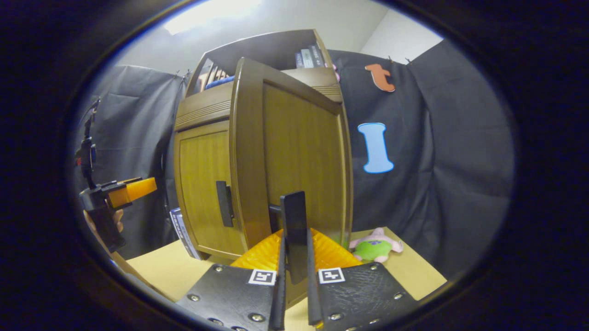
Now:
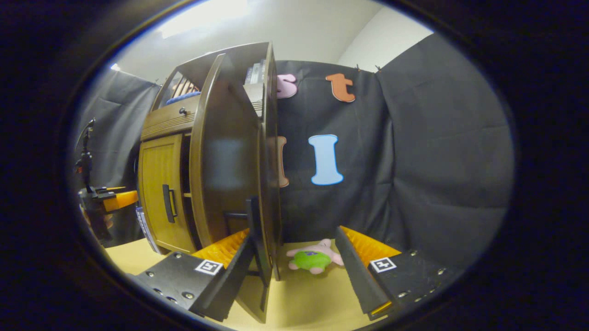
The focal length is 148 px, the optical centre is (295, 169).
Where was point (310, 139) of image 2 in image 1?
[359, 126]
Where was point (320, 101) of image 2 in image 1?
[363, 90]
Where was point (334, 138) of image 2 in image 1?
[382, 126]
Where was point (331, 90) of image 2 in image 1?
[372, 80]
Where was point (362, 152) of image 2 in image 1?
[407, 141]
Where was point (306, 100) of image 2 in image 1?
[351, 88]
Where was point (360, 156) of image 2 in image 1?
[406, 145]
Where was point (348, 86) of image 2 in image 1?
[386, 77]
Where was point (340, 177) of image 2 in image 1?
[391, 165]
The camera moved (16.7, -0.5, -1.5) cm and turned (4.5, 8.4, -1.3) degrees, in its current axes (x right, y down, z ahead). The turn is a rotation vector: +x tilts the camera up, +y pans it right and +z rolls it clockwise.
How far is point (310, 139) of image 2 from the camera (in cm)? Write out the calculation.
Same point in image 1: (359, 126)
Lens distortion: too large to triangulate
Estimated depth ≈ 77.2 cm
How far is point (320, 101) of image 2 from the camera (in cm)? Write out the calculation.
Same point in image 1: (363, 90)
Lens distortion: too large to triangulate
Estimated depth ≈ 80.0 cm
